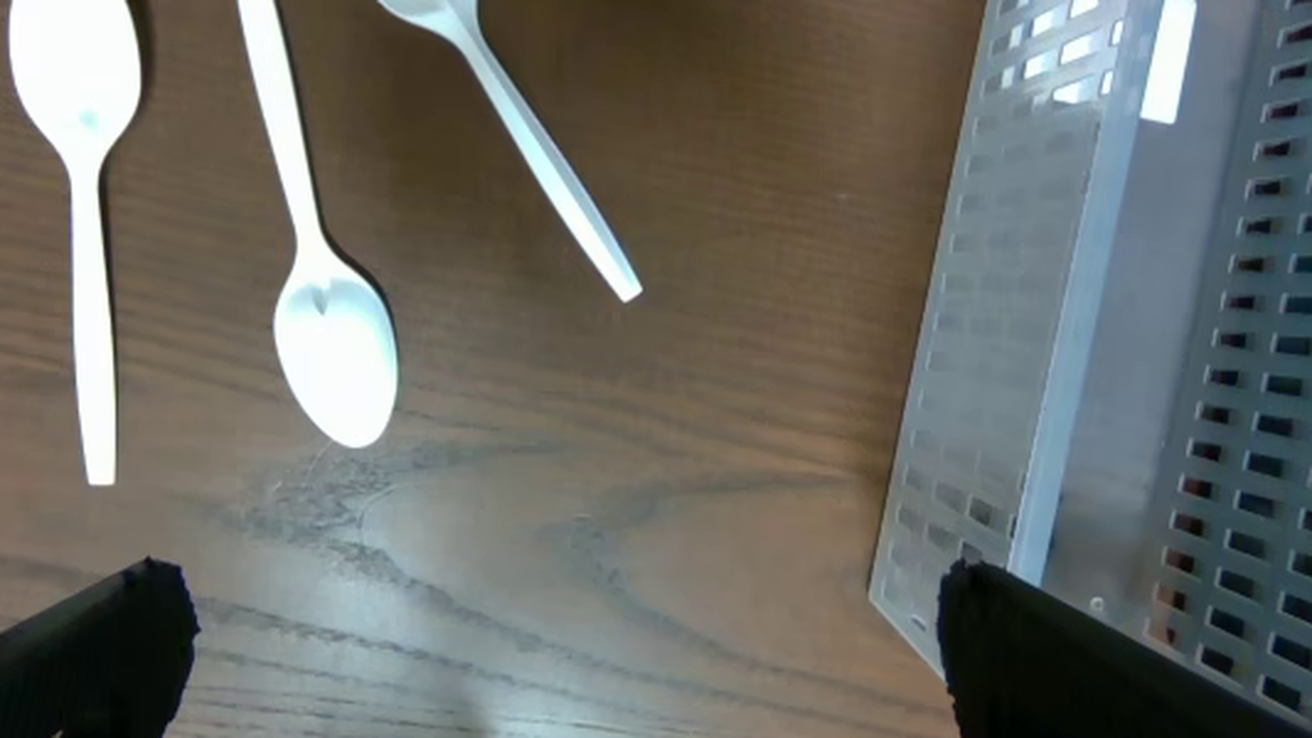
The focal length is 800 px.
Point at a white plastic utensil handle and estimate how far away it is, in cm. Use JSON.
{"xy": [89, 259], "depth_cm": 25.2}
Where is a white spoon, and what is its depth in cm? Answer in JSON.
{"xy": [331, 318], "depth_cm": 26.0}
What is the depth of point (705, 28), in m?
0.270
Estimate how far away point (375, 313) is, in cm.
26.2
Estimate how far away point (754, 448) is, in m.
0.282
